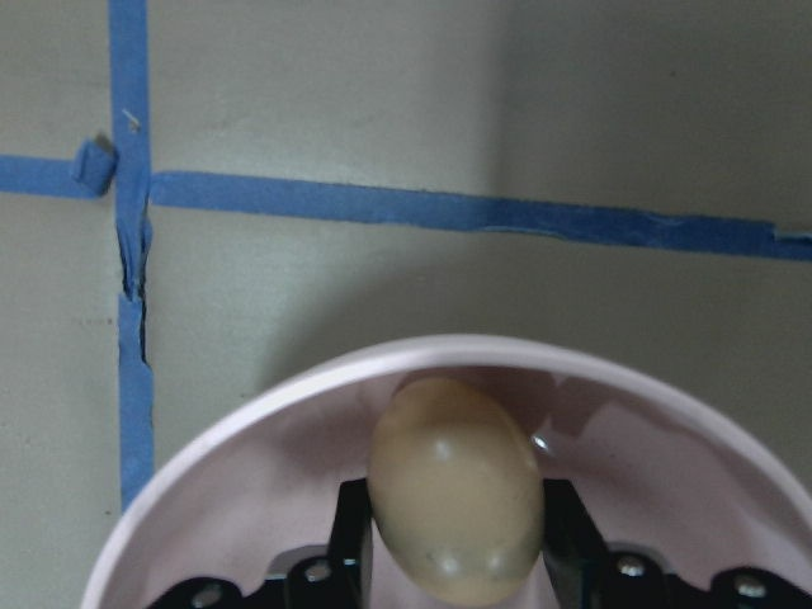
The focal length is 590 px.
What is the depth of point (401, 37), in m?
0.150
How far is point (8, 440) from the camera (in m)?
0.174
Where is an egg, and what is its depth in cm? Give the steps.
Position in the image: (452, 478)
Edge pixels: (369, 491), (542, 491)
Span in pixels = 542 - 369 = 173 px
True span ~ 4.1 cm
Distance from the camera = focal length * true span / span in pixels = 590 * 4.1 / 173 = 14.0 cm
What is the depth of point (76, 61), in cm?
15.1
